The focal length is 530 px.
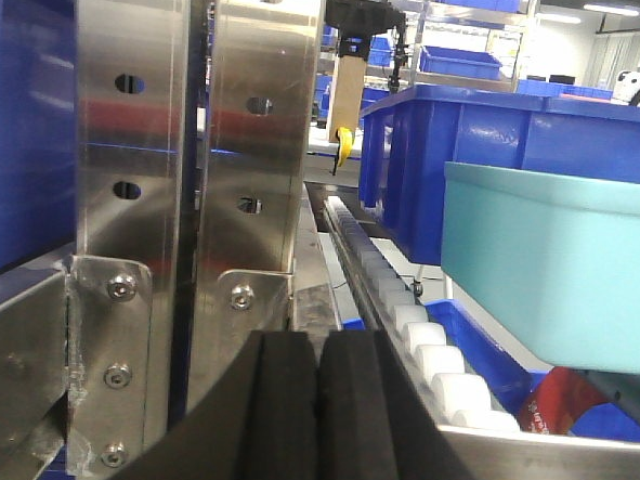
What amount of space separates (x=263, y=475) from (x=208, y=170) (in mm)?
193

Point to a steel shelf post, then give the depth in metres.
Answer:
(179, 194), 0.251 metres

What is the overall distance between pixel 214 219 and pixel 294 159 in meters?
0.049

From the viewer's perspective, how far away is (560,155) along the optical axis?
0.525 meters

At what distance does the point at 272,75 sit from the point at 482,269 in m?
0.251

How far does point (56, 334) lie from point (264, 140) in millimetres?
139

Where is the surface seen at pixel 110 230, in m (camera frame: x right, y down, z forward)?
(-0.100, -0.005, 0.255)

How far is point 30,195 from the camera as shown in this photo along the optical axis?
28.7cm

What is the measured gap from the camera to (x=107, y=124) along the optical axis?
241 millimetres

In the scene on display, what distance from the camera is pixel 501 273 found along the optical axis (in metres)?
0.378

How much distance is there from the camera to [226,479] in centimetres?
7.2

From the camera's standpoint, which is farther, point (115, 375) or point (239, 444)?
point (115, 375)

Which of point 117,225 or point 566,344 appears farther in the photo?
point 566,344

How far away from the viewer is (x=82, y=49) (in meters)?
0.230

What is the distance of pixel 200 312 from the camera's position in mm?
278

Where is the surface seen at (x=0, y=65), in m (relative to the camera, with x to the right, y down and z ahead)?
(-0.143, -0.078, 0.235)

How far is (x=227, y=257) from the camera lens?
270mm

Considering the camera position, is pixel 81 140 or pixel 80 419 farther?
pixel 80 419
